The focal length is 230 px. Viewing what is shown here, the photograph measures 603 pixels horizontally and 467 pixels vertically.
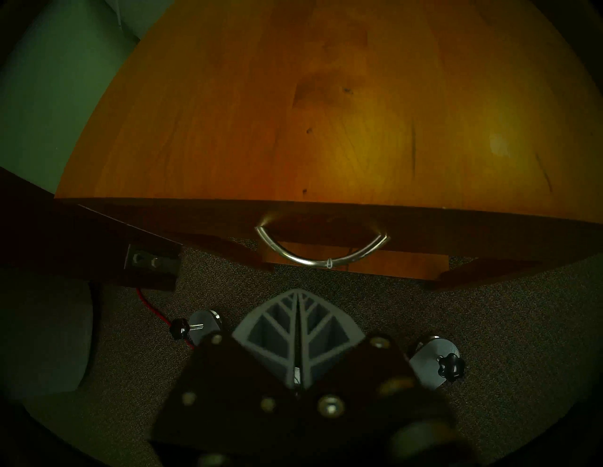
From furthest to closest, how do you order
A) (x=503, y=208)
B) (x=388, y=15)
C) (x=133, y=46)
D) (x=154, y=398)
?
(x=154, y=398) → (x=133, y=46) → (x=388, y=15) → (x=503, y=208)

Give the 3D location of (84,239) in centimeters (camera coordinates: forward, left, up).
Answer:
(50.2, 54.2, -2.1)

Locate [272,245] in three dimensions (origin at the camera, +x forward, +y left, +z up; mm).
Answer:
(192, 21, -11)

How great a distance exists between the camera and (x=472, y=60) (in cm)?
12.6

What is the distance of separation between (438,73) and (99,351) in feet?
4.370

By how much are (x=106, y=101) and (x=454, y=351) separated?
79.5 centimetres

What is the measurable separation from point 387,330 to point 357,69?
0.658m

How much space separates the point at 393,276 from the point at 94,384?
4.280 ft

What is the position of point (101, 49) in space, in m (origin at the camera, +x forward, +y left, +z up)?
(0.482, 0.568, 0.527)

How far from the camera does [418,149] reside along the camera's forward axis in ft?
0.387

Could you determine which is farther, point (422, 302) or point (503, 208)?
point (422, 302)

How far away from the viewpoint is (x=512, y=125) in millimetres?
108

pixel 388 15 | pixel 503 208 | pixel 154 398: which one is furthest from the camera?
pixel 154 398

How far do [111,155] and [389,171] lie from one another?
0.231 meters

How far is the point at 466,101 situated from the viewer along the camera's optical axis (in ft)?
0.390

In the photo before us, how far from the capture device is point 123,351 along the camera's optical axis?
2.611 feet

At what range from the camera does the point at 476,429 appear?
0.478 metres

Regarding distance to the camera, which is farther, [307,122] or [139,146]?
[139,146]

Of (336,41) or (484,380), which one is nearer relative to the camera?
(336,41)

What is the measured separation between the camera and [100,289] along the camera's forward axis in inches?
35.78

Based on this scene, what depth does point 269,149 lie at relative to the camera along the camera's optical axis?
141 millimetres

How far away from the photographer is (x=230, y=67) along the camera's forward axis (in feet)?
0.583

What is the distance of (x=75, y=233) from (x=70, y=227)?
0.068 ft
